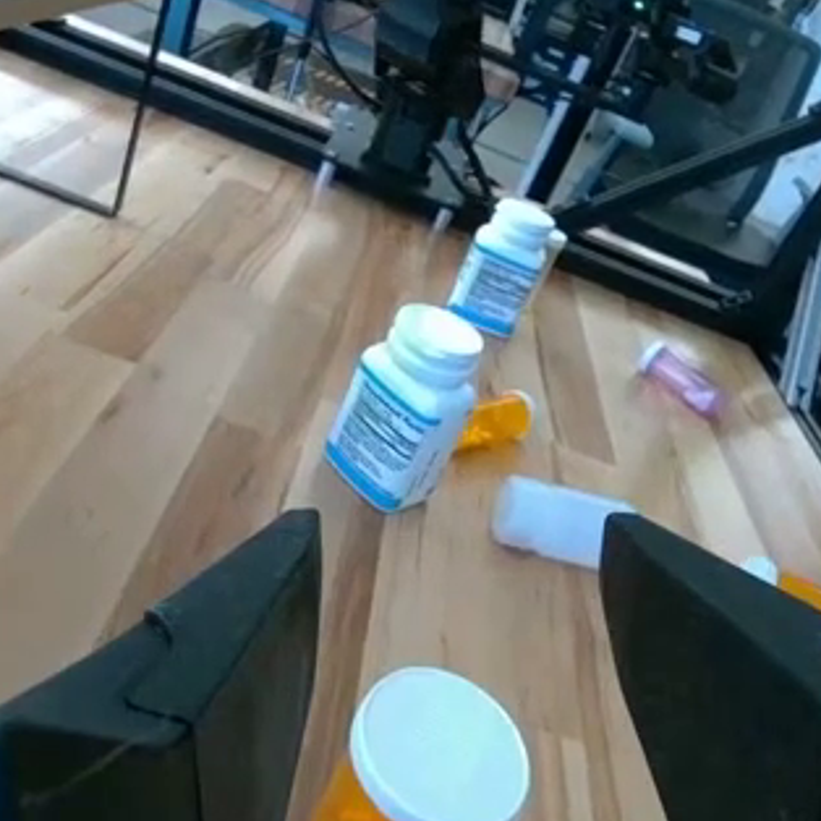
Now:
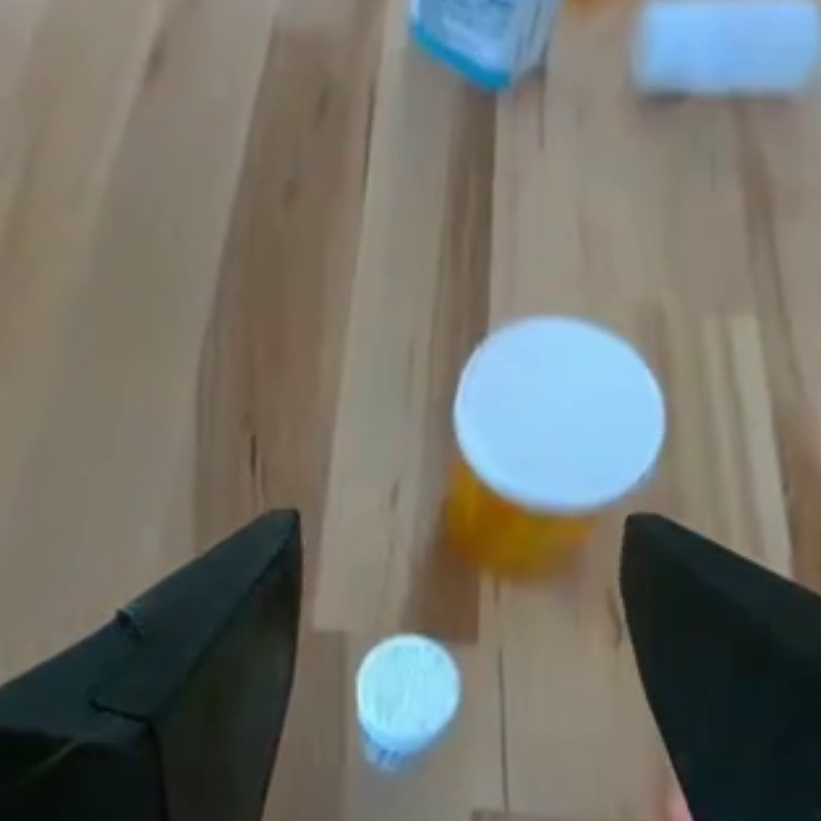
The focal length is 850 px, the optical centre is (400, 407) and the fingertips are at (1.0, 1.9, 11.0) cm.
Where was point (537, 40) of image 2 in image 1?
[426, 482]
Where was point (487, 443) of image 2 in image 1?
[382, 759]
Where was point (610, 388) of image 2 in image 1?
[487, 733]
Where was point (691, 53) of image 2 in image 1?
[541, 521]
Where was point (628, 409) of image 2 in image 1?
[502, 754]
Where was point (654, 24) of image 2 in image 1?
[516, 491]
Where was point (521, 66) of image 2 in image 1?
[410, 498]
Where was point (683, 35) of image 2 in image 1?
[536, 505]
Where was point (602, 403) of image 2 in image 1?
[481, 744]
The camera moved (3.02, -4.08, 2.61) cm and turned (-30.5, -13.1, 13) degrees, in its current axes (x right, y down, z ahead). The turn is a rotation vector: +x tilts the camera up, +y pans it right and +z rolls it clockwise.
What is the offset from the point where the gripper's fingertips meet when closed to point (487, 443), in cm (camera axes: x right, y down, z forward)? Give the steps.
Match in image 1: (382, 759)
Lens distortion: small
Corrected for the turn = (382, 759) rotated by (30.5, 13.1, -13) degrees = (603, 265)
Parallax in y = 265 − 443 = -178 px
Pixels from centre = 265 − 407 = -142 px
Depth = (focal length × move down − pixels from centre × move ahead) ÷ parallax = (850 × (-4.08) − (-142) × 2.61) ÷ (-178) = (-3468 − (-370.62)) ÷ (-178) = -3097.38 ÷ (-178) = 17.4 cm
Right of the camera = (x − centre x) × depth ÷ focal length = (487 − 400) × 17.4 ÷ 850 = 1.8 cm
Down from the camera = (y − centre y) × depth ÷ focal length = (443 − 407) × 17.4 ÷ 850 = 0.7 cm
From the fingertips = (right, down, depth) − fingertips = (1.8, 0.7, 17.4) − (1.0, 1.9, 11.0) = (0.8, -1.2, 6.4) cm
If I closed now, would that point be between the fingertips? no
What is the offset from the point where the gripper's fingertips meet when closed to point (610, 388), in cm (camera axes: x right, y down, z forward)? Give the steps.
Match in image 1: (487, 733)
Lens distortion: small
Corrected for the turn = (487, 733) rotated by (30.5, 13.1, -13) degrees = (706, 220)
Parallax in y = 220 − 388 = -168 px
Pixels from centre = 220 − 407 = -187 px
Depth = (focal length × move down − pixels from centre × move ahead) ÷ parallax = (850 × (-4.08) − (-187) × 2.61) ÷ (-168) = (-3468 − (-488.07)) ÷ (-168) = -2979.93 ÷ (-168) = 17.7 cm
Right of the camera = (x − centre x) × depth ÷ focal length = (610 − 400) × 17.7 ÷ 850 = 4.4 cm
Down from the camera = (y − centre y) × depth ÷ focal length = (388 − 407) × 17.7 ÷ 850 = -0.4 cm
From the fingertips = (right, down, depth) − fingertips = (4.4, -0.4, 17.7) − (1.0, 1.9, 11.0) = (3.4, -2.3, 6.7) cm
If I closed now, would that point be between the fingertips? no
